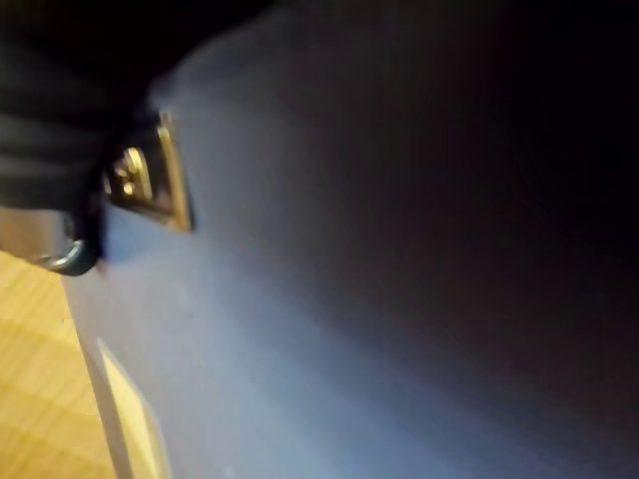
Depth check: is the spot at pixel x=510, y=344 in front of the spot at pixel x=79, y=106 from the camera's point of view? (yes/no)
yes
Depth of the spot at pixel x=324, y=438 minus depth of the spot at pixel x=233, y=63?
2.7 cm behind.
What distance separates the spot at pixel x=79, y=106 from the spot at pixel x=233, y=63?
About 4.3 cm.
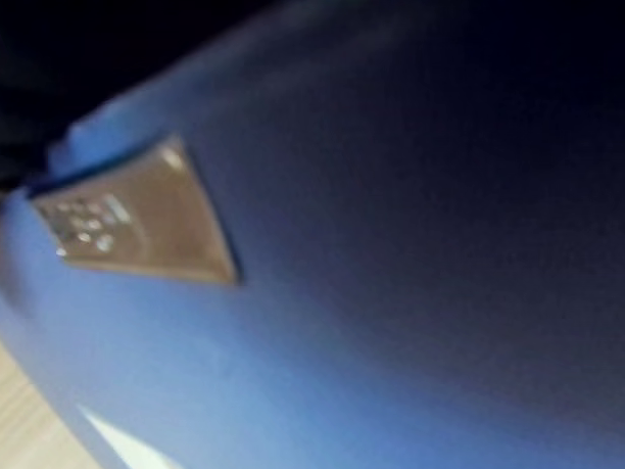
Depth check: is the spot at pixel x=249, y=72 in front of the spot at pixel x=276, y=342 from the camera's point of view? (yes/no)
yes
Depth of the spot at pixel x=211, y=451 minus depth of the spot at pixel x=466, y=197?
4.9 cm behind.
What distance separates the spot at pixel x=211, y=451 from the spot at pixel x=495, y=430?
About 7.5 cm.
